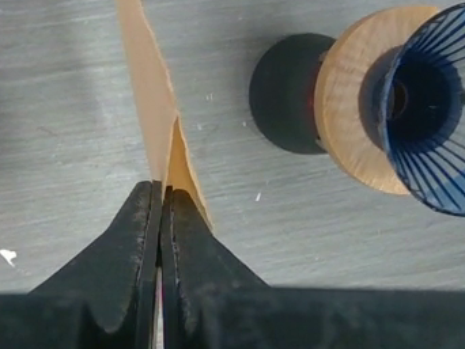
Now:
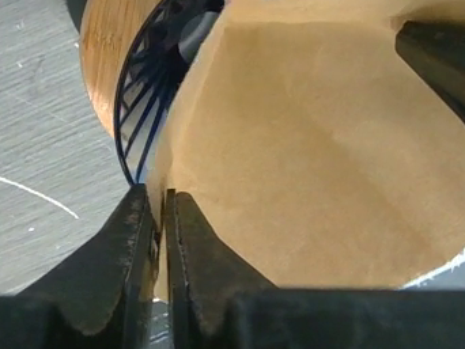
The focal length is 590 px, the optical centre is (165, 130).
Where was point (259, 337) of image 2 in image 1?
on the gripper
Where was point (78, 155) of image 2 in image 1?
[218, 215]
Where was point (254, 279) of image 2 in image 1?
on the gripper
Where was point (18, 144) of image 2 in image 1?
hidden
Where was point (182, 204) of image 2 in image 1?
on the gripper
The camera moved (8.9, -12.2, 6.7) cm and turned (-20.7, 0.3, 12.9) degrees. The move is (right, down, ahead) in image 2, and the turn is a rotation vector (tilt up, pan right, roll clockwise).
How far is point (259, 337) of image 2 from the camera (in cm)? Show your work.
Match in image 1: it moves with the camera, so can't triangulate
Depth ≈ 3.5 cm
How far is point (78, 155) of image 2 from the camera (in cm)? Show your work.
Match in image 1: (218, 215)
Lens distortion: small
Corrected for the turn = (218, 215) rotated by (20.7, -0.3, -12.9) degrees = (209, -13)
Shift in y = -13 - 155 = -168 px
Pixels from centre = -13 - 130 = -143 px
Depth = (focal length × move down - pixels from centre × move ahead) / shift = (590 × (-12.2) - (-143) × 6.7) / (-168) = (-7198 - (-958.1)) / (-168) = -6239.9 / (-168) = 37.1 cm
